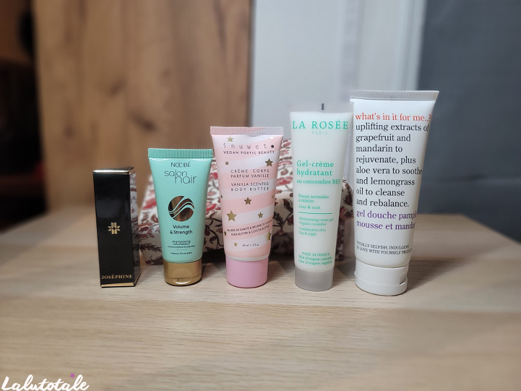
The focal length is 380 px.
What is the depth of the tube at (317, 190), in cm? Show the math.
Endpoints: (321, 111), (321, 291)
Real size ~ 14.2 cm
Size in pixels = 291 - 111 = 180 px
Distance = focal length * real size / size in pixels = 380 * 14.2 / 180 = 30.0 cm
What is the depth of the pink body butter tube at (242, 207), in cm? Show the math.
Endpoints: (246, 126), (246, 288)
Real size ~ 13.1 cm
Size in pixels = 288 - 126 = 162 px
Distance = focal length * real size / size in pixels = 380 * 13.1 / 162 = 30.7 cm
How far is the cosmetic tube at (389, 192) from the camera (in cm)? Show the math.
Endpoints: (393, 90), (393, 296)
Real size ~ 16.1 cm
Size in pixels = 296 - 90 = 206 px
Distance = focal length * real size / size in pixels = 380 * 16.1 / 206 = 29.7 cm
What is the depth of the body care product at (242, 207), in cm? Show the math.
Endpoints: (246, 127), (243, 288)
Real size ~ 13.1 cm
Size in pixels = sqrt((246 - 243)**2 + (288 - 127)**2) = 161 px
Distance = focal length * real size / size in pixels = 380 * 13.1 / 161 = 30.9 cm
